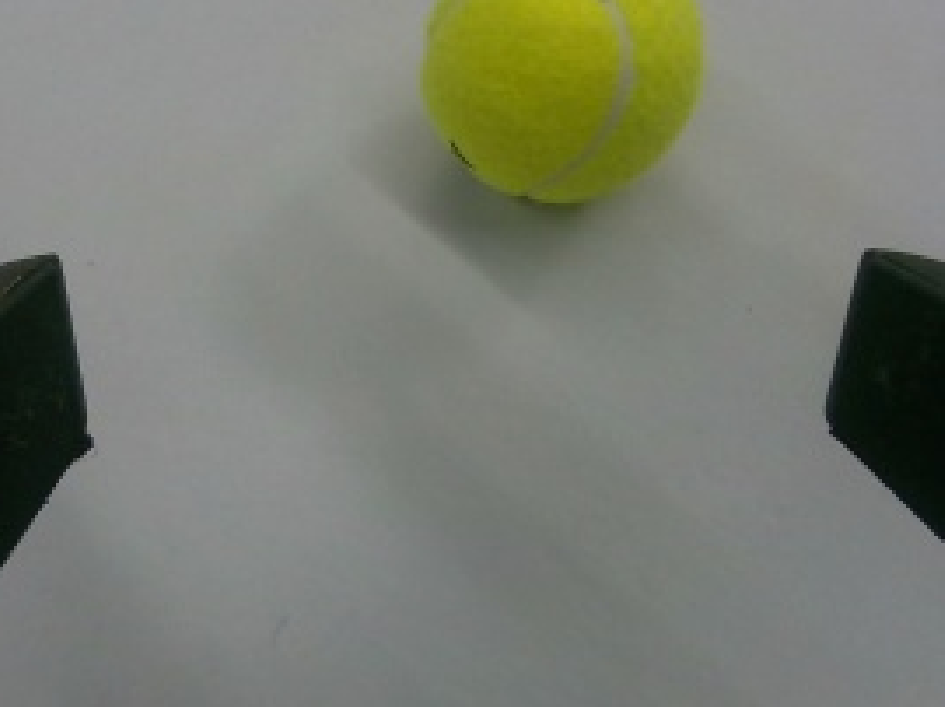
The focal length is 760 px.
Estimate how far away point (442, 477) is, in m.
0.176
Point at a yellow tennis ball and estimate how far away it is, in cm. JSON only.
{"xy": [565, 26], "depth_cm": 15.5}
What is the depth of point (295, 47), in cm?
23.1
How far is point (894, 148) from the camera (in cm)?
21.6
